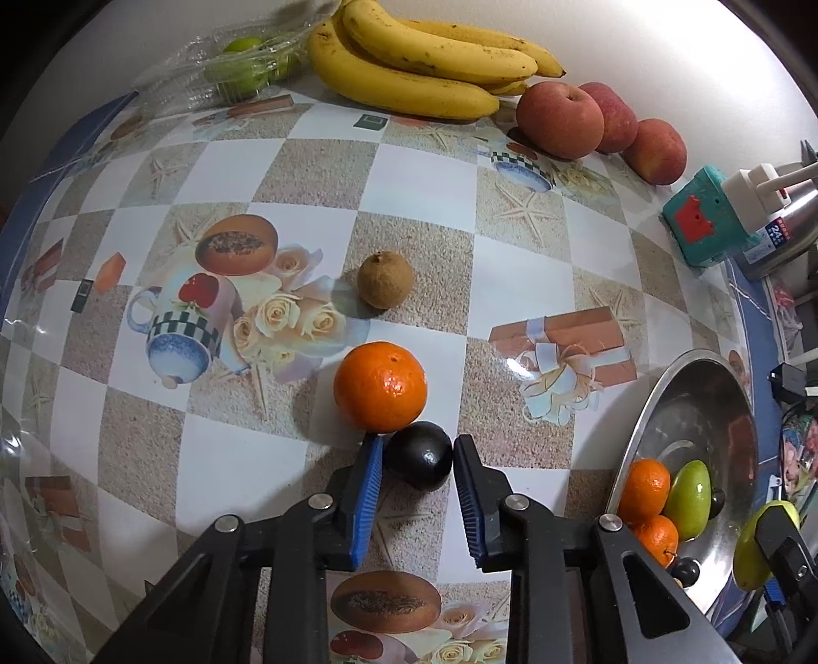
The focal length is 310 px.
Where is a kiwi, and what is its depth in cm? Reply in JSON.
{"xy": [384, 275], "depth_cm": 12.9}
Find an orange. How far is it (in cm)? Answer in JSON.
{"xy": [379, 388], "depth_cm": 11.0}
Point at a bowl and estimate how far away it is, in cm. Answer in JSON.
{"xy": [671, 436], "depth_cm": 16.2}
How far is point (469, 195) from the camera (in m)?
0.17
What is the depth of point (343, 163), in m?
0.16
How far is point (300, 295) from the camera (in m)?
0.14
